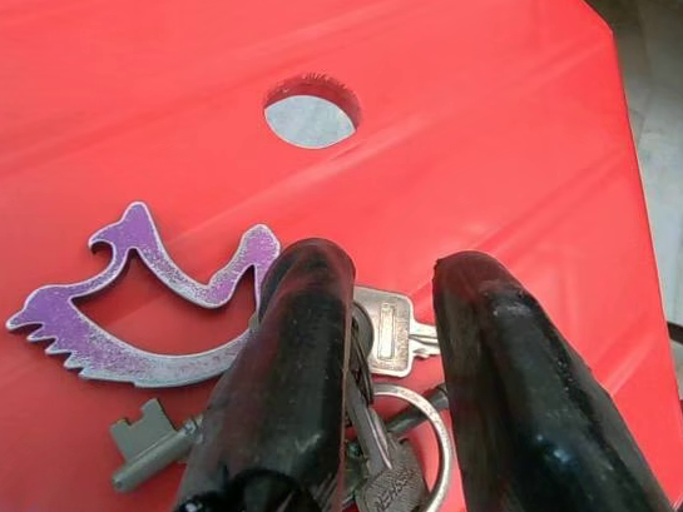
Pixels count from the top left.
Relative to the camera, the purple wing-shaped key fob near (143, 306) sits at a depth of 12.4 cm.
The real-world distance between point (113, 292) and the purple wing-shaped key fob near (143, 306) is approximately 0.8 cm.
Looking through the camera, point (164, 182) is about 13.7 cm away.
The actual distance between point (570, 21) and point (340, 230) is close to 15.7 cm.
